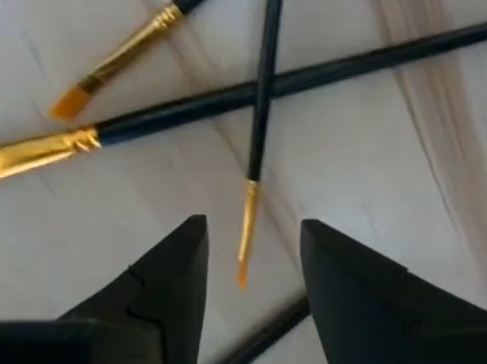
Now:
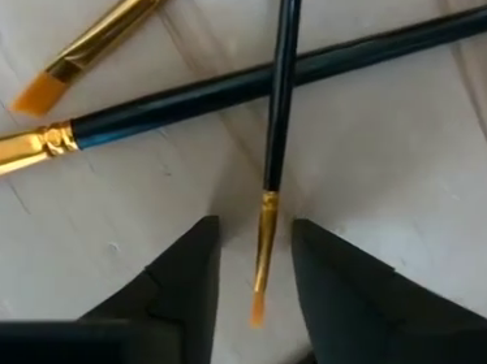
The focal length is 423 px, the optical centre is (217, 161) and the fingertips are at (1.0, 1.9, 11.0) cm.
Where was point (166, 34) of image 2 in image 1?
[171, 56]
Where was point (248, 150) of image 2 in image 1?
[234, 148]
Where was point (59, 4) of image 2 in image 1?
[84, 30]
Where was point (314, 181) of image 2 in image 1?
[287, 173]
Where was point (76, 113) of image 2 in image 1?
[98, 118]
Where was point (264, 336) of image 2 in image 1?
[247, 295]
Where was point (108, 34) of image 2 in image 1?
[127, 56]
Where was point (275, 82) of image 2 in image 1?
[258, 95]
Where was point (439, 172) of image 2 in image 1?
[382, 168]
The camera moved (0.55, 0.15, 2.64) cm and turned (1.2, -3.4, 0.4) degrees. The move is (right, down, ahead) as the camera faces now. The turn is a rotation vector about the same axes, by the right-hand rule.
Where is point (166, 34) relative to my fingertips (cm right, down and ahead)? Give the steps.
In image 1: (171, 56)
Lens distortion: small
With the camera's turn undone = (171, 56) rotated by (-1.2, 3.4, -0.4) degrees = (196, 66)
Disparity in y = 66 - 34 = 32 px
Pixels from centre = 66 - 161 = -95 px
Depth = (focal length * move down - pixels from centre * move ahead) / disparity = (423 * 0.15 - (-95) * 2.64) / 32 = (63.45 - (-250.8)) / 32 = 314.25 / 32 = 9.8 cm
Right of the camera = (x - centre x) * depth / focal length = (166 - 217) * 9.8 / 423 = -1.2 cm
Down from the camera = (y - centre y) * depth / focal length = (34 - 161) * 9.8 / 423 = -2.9 cm
From the fingertips = (right, down, depth) - fingertips = (-1.2, -2.9, 9.8) - (1.0, 1.9, 11.0) = (-2.2, -4.8, -1.2) cm
Would the fingertips close on that exact spot? no
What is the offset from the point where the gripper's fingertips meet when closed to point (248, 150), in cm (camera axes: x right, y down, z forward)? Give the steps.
In image 1: (234, 148)
Lens distortion: small
With the camera's turn undone = (234, 148) rotated by (-1.2, 3.4, -0.4) degrees = (259, 157)
Disparity in x = 259 - 248 = 11 px
Pixels from centre = 259 - 217 = 42 px
Depth = (focal length * move right - pixels from centre * move ahead) / disparity = (423 * 0.55 - 42 * 2.64) / 11 = (232.65 - 110.88) / 11 = 121.77 / 11 = 11.1 cm
Right of the camera = (x - centre x) * depth / focal length = (248 - 217) * 11.1 / 423 = 0.8 cm
Down from the camera = (y - centre y) * depth / focal length = (150 - 161) * 11.1 / 423 = -0.3 cm
From the fingertips = (right, down, depth) - fingertips = (0.8, -0.3, 11.1) - (1.0, 1.9, 11.0) = (-0.2, -2.2, 0.1) cm
Would the fingertips close on that exact spot? no
